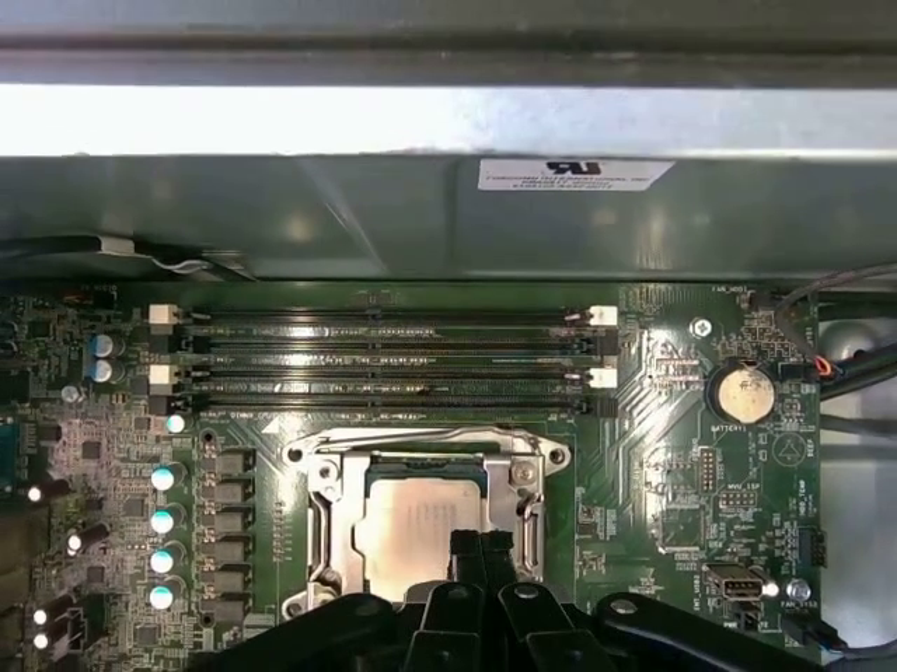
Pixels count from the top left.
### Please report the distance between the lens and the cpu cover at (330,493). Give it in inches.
Roughly 7.8 inches.

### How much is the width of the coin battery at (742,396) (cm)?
The coin battery at (742,396): about 2.4 centimeters.

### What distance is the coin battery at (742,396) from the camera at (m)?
The camera is 0.194 meters from the coin battery at (742,396).

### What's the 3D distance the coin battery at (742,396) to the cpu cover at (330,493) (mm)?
Roughly 150 millimeters in a straight line.

